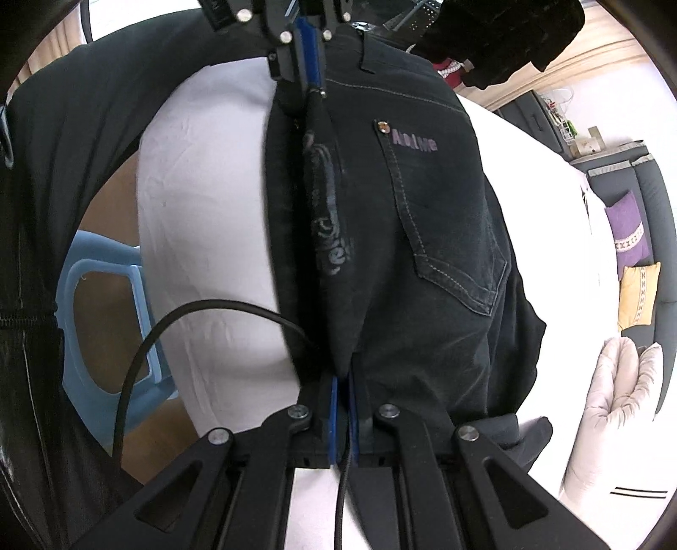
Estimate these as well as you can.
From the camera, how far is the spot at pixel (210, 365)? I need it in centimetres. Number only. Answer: 12.4
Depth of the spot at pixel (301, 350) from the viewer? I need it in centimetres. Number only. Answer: 13.3
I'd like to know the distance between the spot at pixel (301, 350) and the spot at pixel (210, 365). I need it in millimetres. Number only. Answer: 51
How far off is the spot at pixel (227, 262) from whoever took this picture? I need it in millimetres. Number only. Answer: 126
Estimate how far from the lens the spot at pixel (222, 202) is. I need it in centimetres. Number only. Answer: 12.7
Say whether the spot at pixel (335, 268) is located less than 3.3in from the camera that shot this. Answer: Nope.
